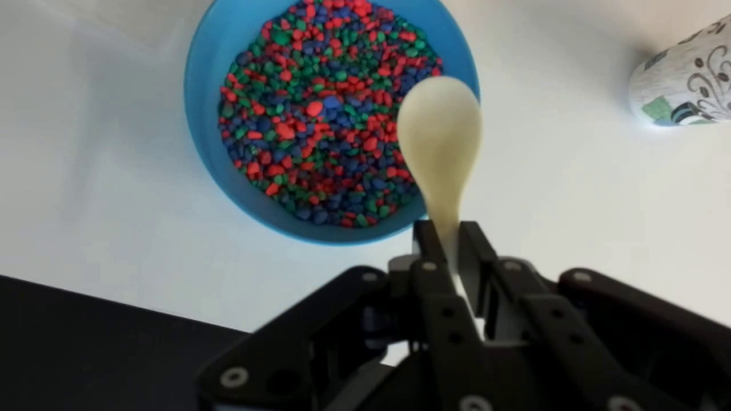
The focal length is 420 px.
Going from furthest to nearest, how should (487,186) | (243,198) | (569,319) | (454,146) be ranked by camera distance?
(487,186) → (243,198) → (454,146) → (569,319)

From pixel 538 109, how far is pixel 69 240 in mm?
361

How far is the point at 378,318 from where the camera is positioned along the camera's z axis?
0.391 ft

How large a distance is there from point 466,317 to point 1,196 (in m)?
0.317

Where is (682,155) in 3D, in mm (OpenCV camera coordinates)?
(279, -46, 373)

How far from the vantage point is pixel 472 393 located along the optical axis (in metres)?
0.072

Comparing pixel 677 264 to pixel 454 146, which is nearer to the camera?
pixel 454 146

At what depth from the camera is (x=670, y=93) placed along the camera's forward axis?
31.8 cm

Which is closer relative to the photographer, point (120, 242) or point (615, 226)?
point (120, 242)

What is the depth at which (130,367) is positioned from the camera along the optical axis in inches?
11.44

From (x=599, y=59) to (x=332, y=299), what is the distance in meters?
0.352

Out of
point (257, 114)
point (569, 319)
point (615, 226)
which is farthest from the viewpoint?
point (615, 226)

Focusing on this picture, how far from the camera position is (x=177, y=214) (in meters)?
0.294

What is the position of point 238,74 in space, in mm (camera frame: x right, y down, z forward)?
(-82, -84, 265)

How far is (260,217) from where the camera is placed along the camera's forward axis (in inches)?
9.41

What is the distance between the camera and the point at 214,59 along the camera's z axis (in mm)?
249

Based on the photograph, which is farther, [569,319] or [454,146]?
[454,146]

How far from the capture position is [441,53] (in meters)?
0.277

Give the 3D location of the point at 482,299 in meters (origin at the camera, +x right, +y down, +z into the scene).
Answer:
(0.038, 0.031, 0.139)

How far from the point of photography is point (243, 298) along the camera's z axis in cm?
30.4

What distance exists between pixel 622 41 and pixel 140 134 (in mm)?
391

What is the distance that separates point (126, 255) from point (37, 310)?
0.212 feet

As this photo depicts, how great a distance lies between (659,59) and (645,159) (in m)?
0.084
